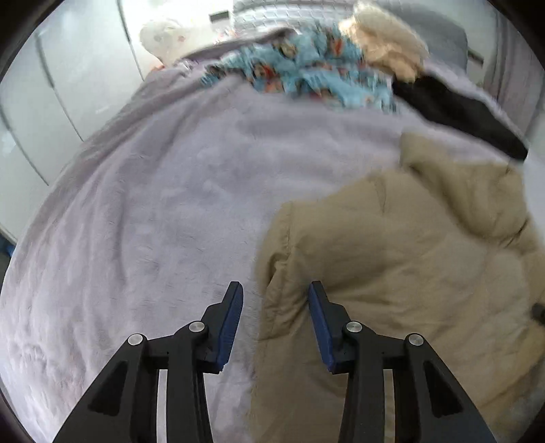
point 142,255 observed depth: 7 inches
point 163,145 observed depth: 12 inches
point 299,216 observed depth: 6 inches
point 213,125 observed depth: 12 inches
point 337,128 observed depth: 10 inches
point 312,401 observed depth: 4 inches
